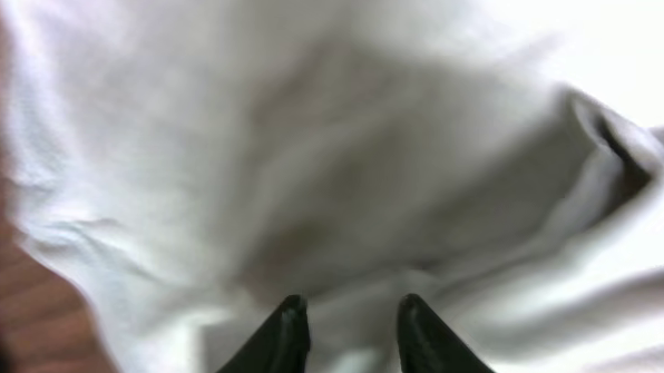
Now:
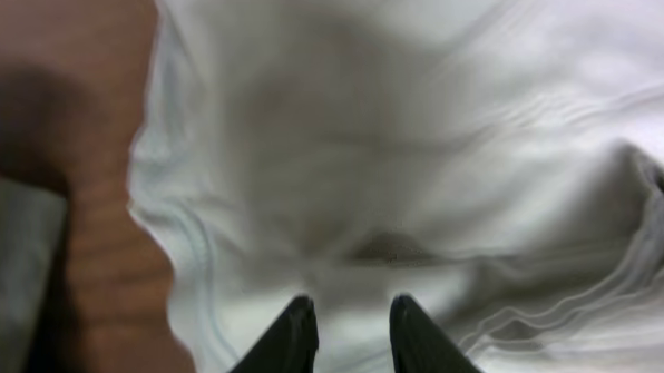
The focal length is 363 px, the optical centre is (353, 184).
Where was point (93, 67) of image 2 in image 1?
out of view
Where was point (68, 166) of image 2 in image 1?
out of view
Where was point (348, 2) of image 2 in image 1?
out of view
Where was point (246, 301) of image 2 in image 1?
[169, 325]
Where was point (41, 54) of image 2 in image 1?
out of view
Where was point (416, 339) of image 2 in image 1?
on the gripper
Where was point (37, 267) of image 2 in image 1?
out of view
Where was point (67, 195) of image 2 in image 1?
out of view
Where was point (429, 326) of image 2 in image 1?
on the gripper
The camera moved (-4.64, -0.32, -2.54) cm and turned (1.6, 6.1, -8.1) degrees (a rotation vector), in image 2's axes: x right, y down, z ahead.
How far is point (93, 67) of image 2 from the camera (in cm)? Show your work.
In image 1: out of view, so can't triangulate
Estimated depth ≈ 15.6 cm
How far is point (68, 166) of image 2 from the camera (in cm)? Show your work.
In image 1: out of view, so can't triangulate
Estimated depth ≈ 15.8 cm
